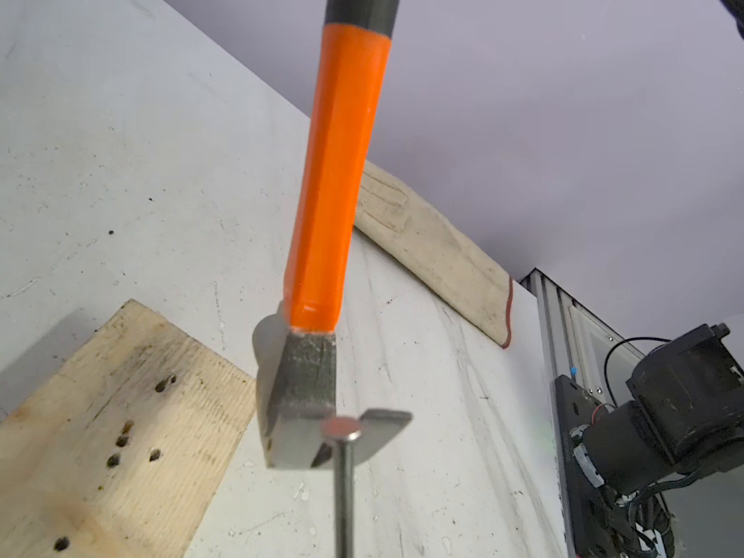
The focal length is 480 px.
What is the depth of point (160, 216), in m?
0.341
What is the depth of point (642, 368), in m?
0.396
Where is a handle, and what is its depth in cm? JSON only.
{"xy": [320, 215], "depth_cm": 12.2}
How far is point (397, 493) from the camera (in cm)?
30.7
